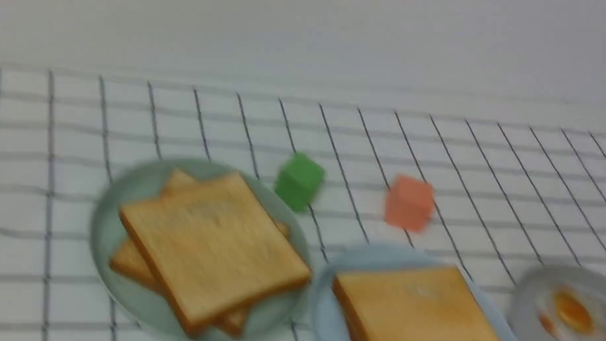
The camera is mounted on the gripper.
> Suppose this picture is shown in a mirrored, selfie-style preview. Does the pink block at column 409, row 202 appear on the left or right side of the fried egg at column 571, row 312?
right
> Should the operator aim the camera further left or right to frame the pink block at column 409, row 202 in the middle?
right
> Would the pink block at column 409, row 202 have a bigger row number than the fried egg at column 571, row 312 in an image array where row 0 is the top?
no
